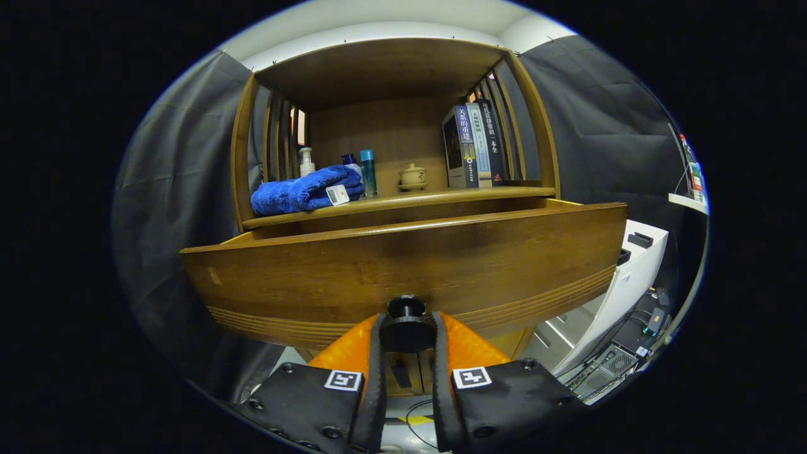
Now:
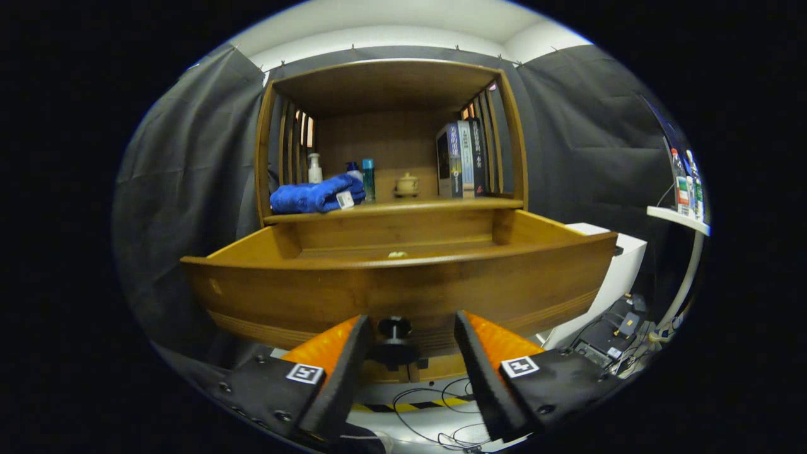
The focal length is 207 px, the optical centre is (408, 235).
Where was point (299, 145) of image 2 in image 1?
[288, 139]
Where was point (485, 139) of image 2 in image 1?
[499, 122]
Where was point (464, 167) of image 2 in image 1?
[478, 153]
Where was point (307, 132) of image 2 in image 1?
[298, 125]
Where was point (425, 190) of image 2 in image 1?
[433, 182]
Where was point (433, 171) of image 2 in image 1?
[441, 162]
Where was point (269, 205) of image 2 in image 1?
[250, 206]
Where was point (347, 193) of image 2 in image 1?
[339, 186]
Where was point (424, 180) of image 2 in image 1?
[432, 171]
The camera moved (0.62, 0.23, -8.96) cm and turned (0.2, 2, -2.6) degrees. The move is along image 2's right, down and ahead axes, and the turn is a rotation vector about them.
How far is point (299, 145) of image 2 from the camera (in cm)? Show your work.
Same point in image 1: (288, 139)
Lens distortion: too large to triangulate
Estimated depth ≈ 50.4 cm
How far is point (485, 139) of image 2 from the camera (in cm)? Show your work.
Same point in image 1: (499, 122)
Lens distortion: too large to triangulate
Estimated depth ≈ 50.0 cm
